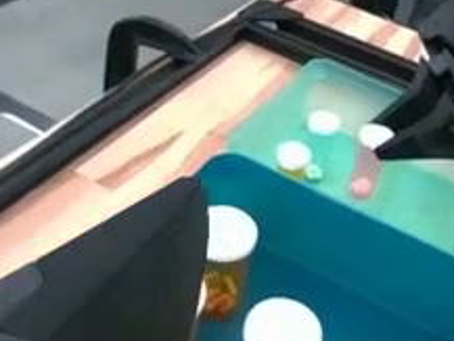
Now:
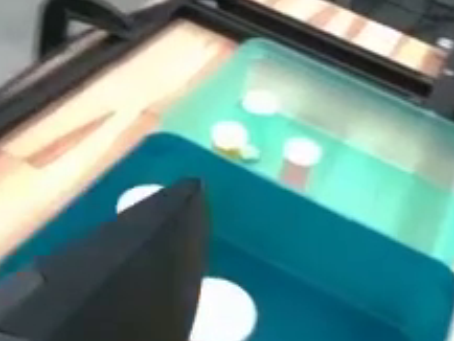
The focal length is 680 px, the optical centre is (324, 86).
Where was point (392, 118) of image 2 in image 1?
hidden
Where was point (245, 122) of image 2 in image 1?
[309, 142]
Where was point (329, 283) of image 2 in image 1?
[396, 304]
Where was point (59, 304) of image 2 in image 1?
on the gripper
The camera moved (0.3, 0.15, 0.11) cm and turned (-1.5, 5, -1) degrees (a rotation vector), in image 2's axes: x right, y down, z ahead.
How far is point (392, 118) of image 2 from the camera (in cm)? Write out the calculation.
In image 1: hidden, so can't triangulate
Depth by eye ≈ 67.6 cm
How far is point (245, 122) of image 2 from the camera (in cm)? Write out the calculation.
In image 1: (309, 142)
Lens distortion: small
Without the rotation = (309, 142) rotated by (1.5, -5, 1) degrees = (249, 124)
Shift in x = 249 − 245 = 4 px, too small to triangulate
Depth by eye ≈ 62.2 cm
